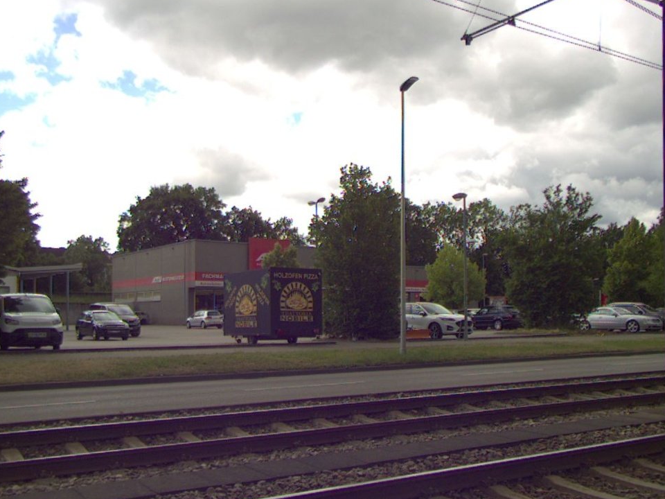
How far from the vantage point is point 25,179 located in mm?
18796

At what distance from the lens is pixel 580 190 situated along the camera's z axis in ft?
126

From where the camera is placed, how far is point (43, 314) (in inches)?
762

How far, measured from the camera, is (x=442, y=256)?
54269 mm

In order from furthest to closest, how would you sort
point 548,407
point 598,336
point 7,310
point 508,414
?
point 598,336 > point 7,310 > point 548,407 > point 508,414

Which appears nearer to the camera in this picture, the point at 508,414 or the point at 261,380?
the point at 508,414

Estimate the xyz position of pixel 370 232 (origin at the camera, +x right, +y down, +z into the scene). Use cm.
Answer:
(146, -64, 2817)

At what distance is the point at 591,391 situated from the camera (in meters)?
11.9

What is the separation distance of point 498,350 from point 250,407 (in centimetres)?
1537

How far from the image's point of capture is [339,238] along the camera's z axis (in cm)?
2737

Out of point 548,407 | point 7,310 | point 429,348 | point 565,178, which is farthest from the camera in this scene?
point 565,178

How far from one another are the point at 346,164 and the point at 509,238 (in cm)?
1190

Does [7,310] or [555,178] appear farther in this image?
[555,178]

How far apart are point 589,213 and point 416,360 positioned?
20.5 meters

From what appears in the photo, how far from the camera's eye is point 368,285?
27875 mm

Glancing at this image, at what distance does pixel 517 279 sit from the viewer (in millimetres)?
37880

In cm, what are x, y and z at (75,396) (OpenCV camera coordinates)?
(-449, 246, 1137)

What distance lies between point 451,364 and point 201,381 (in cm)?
757

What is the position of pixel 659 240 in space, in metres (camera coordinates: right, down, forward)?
(4.36, -0.10, 9.84)

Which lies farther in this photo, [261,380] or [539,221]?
[539,221]

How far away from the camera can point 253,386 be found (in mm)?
12895

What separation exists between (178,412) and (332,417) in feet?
6.65

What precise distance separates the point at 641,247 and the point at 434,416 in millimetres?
66991
